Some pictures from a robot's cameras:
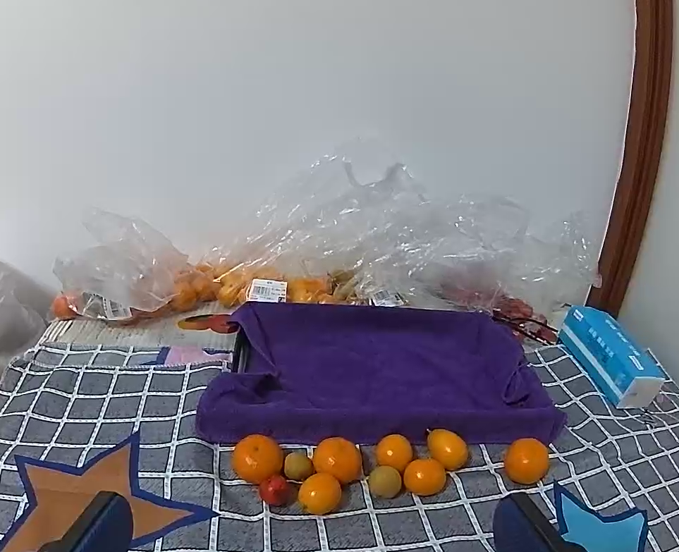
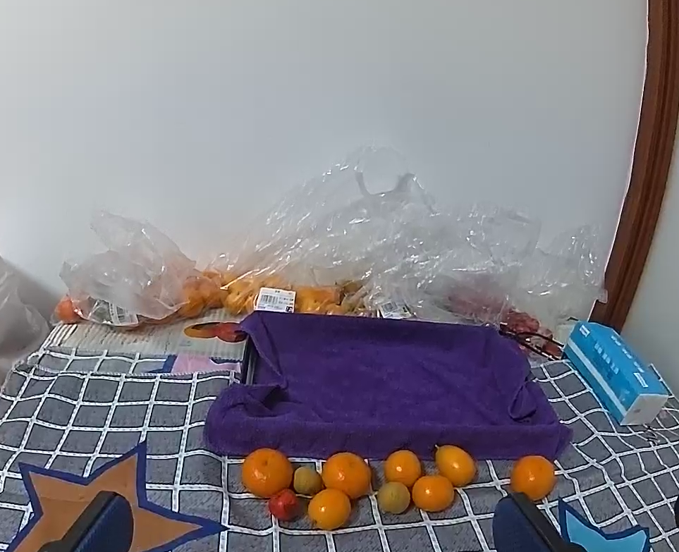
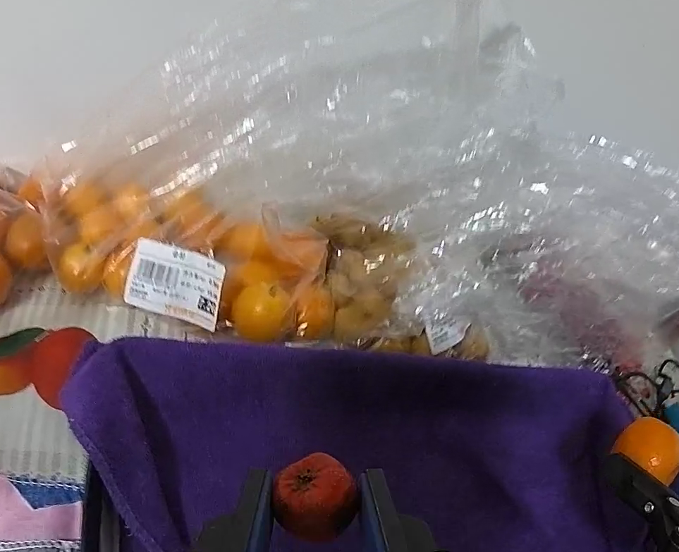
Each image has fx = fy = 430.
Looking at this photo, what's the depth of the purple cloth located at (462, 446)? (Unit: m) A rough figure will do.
The distance from the camera to the purple cloth located at (462, 446) is 0.22 meters.
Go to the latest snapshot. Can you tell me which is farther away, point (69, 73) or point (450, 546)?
As for point (69, 73) and point (450, 546), the farther away is point (69, 73).
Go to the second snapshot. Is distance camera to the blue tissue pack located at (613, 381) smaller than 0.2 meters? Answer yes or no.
no
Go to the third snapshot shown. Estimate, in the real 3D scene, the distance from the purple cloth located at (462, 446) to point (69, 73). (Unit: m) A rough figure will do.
The distance from the purple cloth located at (462, 446) to point (69, 73) is 0.32 meters.
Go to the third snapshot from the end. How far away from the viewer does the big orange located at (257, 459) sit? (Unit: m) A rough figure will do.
The distance between the camera and the big orange located at (257, 459) comes out to 0.31 meters.
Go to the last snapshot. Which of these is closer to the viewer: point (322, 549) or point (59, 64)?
Point (322, 549) and point (59, 64) differ in depth, and the closer of them is point (322, 549).
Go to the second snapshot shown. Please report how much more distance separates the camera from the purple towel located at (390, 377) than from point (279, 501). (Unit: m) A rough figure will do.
The depth of the purple towel located at (390, 377) exceeds that of point (279, 501) by 0.20 meters.
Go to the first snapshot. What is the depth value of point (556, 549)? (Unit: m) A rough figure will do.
Point (556, 549) sits 0.07 meters from the camera.
